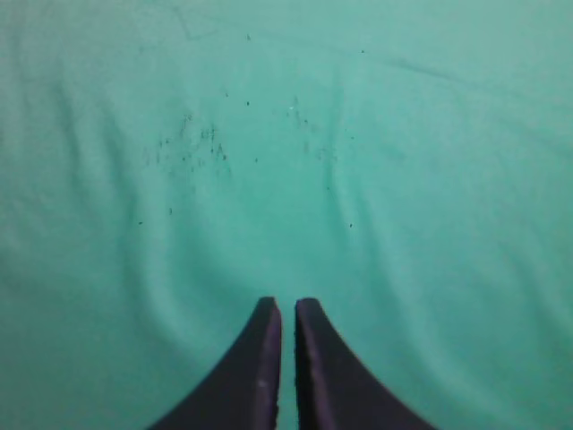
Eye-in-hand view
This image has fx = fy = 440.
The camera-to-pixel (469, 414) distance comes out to 26.3 cm.
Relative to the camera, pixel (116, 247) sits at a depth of 28.8 cm.
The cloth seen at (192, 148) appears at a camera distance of 30.9 cm.
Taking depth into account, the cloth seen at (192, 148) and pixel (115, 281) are 10.2 cm apart.
